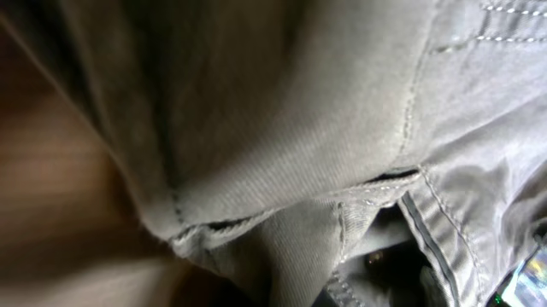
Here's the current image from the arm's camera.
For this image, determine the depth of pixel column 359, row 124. 0.080 m, roughly.
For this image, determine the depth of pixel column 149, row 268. 0.081 m, roughly.
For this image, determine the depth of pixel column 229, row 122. 0.070 m, roughly.
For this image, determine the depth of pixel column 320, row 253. 0.080 m, roughly.
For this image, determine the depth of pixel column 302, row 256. 0.078 m, roughly.
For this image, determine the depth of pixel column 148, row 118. 0.069 m, roughly.
